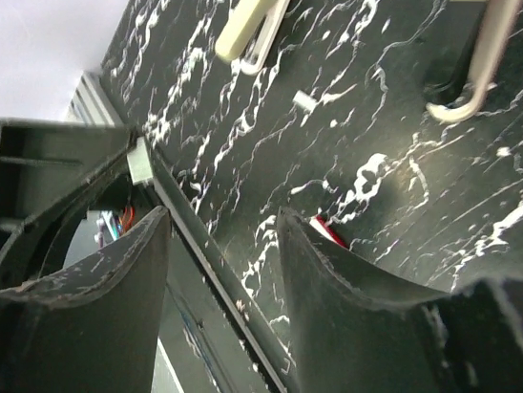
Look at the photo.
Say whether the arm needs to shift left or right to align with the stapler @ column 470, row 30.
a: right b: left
a
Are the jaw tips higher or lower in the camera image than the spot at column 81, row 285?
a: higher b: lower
a
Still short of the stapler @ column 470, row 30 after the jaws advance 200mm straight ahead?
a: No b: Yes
a
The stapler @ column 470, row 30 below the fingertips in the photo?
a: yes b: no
b
